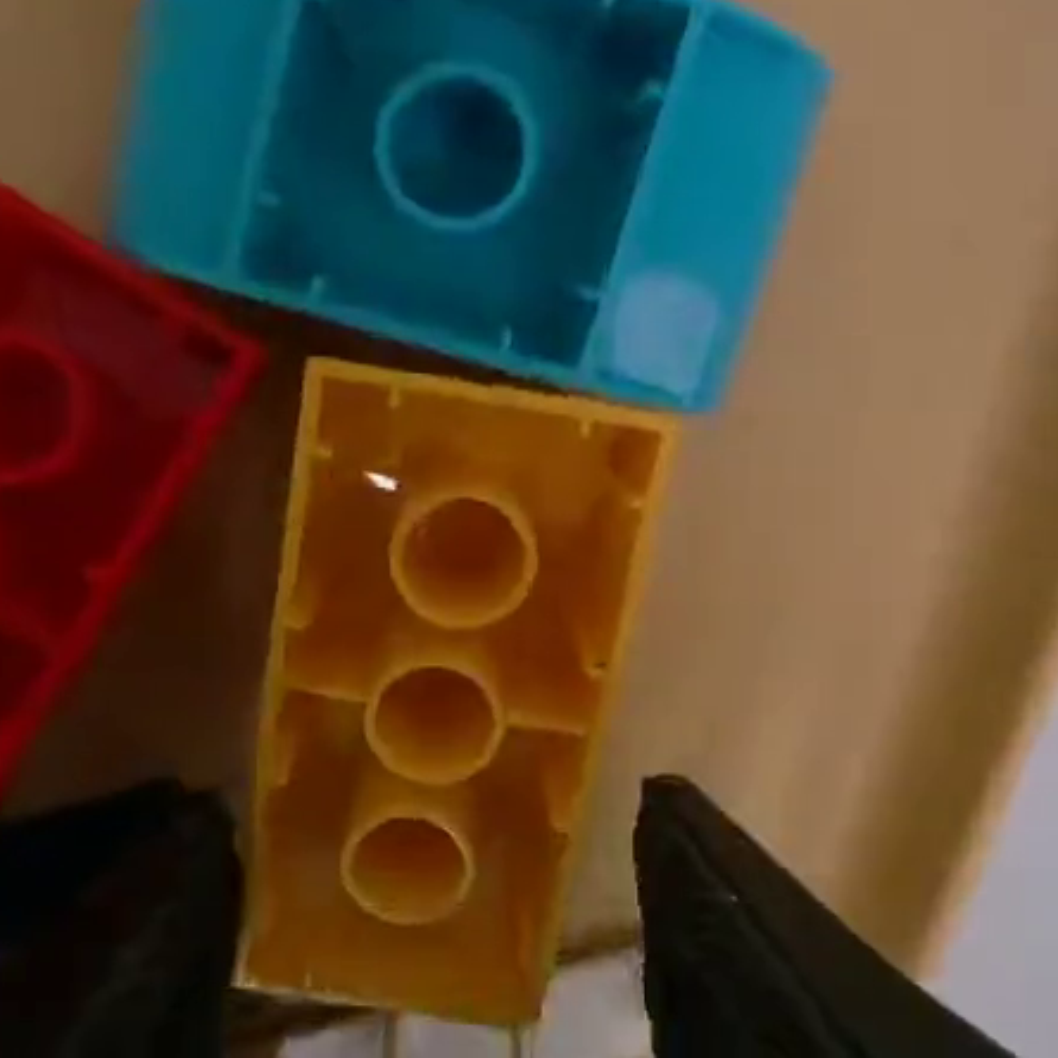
Q: How much is the width of the upturned yellow block at x=436, y=721? Use m. Return JSON.
A: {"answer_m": 0.032}
Q: Along the viewing direction, how far away is the blue block at x=455, y=148? Use m. Return JSON.
A: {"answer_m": 0.082}
